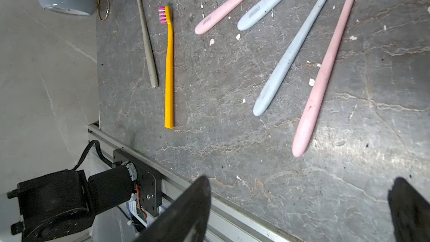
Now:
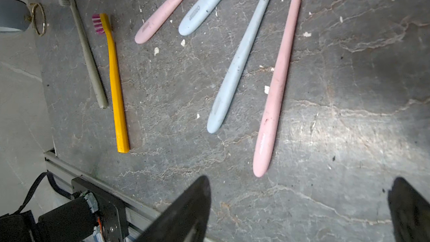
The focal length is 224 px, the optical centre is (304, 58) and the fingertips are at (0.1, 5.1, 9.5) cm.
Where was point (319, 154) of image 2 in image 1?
[353, 140]
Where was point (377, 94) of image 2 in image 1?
[411, 92]
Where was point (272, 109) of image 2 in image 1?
[316, 98]
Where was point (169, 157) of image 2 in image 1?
[211, 135]
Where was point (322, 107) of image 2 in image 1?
[360, 100]
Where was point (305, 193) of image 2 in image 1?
[337, 175]
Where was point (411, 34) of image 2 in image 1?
out of view
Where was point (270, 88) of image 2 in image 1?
[315, 81]
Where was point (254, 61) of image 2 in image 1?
[302, 56]
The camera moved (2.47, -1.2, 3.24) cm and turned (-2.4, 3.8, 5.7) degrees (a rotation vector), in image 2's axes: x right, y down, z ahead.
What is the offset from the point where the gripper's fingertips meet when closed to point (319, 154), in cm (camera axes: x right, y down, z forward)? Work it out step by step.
In image 1: (353, 140)
Lens distortion: small
With the camera's turn undone = (353, 140) rotated by (2.4, -3.8, -5.7) degrees = (344, 124)
Shift in y = 124 - 154 = -30 px
Pixels from centre = 124 - 58 = 66 px
Depth = (focal length × move down - pixels from centre × move ahead) / shift = (224 × (-1.2) - 66 × 3.24) / (-30) = (-268.8 - 213.84) / (-30) = -482.64 / (-30) = 16.1 cm
Right of the camera ≈ 1.1 cm
Down from the camera ≈ 6.4 cm
From the fingertips = (right, down, depth) - fingertips = (1.1, 6.4, 16.1) - (0.1, 5.1, 9.5) = (1.0, 1.3, 6.6) cm
If I closed now, would that point be between the fingertips? no
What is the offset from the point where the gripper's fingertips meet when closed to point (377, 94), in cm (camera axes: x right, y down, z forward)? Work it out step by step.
In image 1: (411, 92)
Lens distortion: small
With the camera's turn undone = (411, 92) rotated by (2.4, -3.8, -5.7) degrees = (395, 72)
Shift in y = 72 - 94 = -22 px
Pixels from centre = 72 - 58 = 14 px
Depth = (focal length × move down - pixels from centre × move ahead) / shift = (224 × (-1.2) - 14 × 3.24) / (-22) = (-268.8 - 45.36) / (-22) = -314.16 / (-22) = 14.3 cm
Right of the camera ≈ 4.7 cm
Down from the camera ≈ 2.1 cm
From the fingertips = (right, down, depth) - fingertips = (4.7, 2.1, 14.3) - (0.1, 5.1, 9.5) = (4.6, -3.0, 4.8) cm
If I closed now, would that point be between the fingertips? no
